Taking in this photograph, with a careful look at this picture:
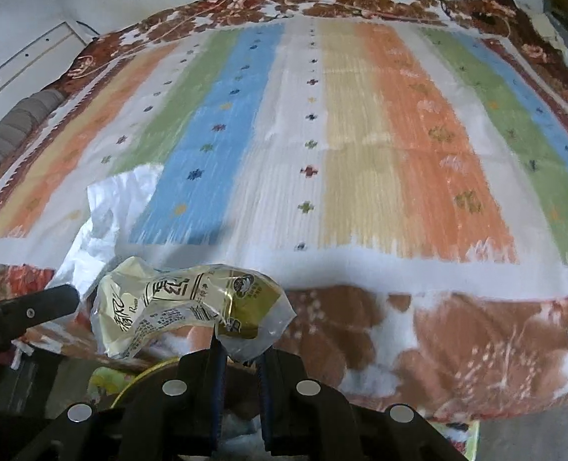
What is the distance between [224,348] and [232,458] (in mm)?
377

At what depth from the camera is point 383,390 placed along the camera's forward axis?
25.6cm

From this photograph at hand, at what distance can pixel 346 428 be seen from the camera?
61mm

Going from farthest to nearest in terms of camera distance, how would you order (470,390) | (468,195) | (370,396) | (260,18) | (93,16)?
(93,16)
(260,18)
(468,195)
(370,396)
(470,390)

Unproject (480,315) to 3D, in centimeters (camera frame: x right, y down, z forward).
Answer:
(18.0, 7.0, 22.6)

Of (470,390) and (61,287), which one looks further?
(470,390)

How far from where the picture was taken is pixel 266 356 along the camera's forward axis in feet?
0.308

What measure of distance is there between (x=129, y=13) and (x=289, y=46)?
991 millimetres

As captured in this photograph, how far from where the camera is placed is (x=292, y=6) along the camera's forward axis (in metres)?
0.853

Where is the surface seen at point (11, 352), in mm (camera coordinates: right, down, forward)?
(-725, 319, 528)

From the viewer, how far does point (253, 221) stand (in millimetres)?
315

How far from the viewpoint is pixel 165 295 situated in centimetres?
10.2

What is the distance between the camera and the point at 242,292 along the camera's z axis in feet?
0.316

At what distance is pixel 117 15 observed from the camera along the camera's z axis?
1018 millimetres

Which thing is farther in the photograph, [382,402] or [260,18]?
[260,18]

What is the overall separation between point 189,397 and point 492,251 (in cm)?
30.8

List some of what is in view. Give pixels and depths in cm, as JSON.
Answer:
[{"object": "crumpled cream-and-gold snack wrapper", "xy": [182, 307], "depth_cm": 10.0}, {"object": "brown floral blanket", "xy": [465, 334], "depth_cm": 22.3}, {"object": "grey bolster", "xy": [15, 128], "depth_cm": 64.1}]

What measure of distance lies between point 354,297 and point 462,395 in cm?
15.4
